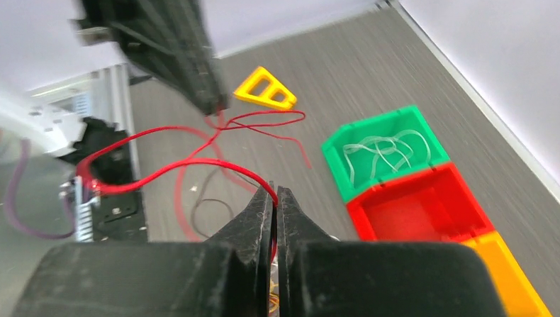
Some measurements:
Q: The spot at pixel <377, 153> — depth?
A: approx. 59.1 cm
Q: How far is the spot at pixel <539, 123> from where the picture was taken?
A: approx. 55.5 cm
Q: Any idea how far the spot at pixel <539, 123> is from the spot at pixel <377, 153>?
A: approx. 29.5 cm
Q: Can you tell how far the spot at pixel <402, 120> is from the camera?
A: approx. 56.4 cm
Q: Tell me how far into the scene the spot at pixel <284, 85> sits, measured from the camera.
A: approx. 70.2 cm
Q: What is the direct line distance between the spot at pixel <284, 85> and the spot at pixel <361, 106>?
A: approx. 17.8 cm
